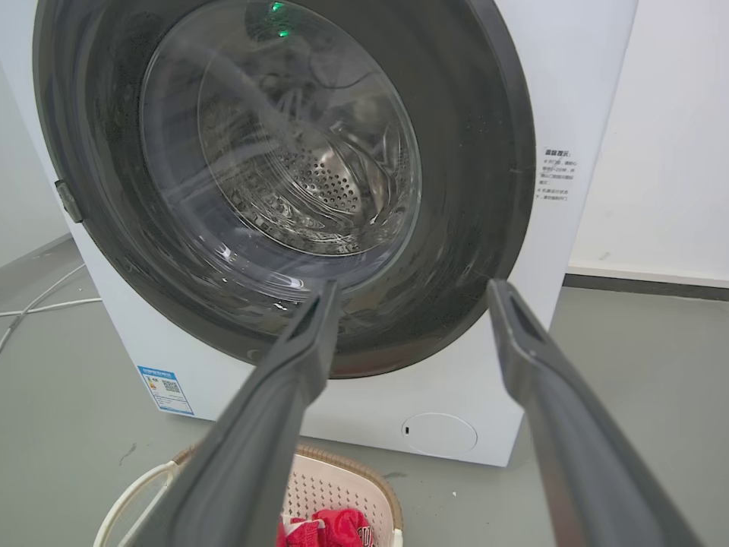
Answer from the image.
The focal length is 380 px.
Input: Estimate how far from the lens the spot at (x=85, y=298) is. A rough figure will do.
Output: It's 112 cm away.
Input: Estimate how far from the lens the spot at (x=132, y=119) is. A rough figure will do.
Output: It's 40 cm away.
Input: Estimate how far from the lens the spot at (x=515, y=200) is. A rough figure will do.
Output: It's 29 cm away.
Input: Estimate how far from the lens the spot at (x=110, y=475) is. A rough figure will do.
Output: It's 66 cm away.
Input: Estimate how far from the lens the spot at (x=487, y=246) is. A rough figure will do.
Output: It's 33 cm away.
Input: Estimate how far from the lens the spot at (x=550, y=96) is. A rough figure will do.
Output: It's 29 cm away.
Input: Report the depth value at the spot at (x=209, y=25). A rough figure will do.
Output: I'd say 35 cm.
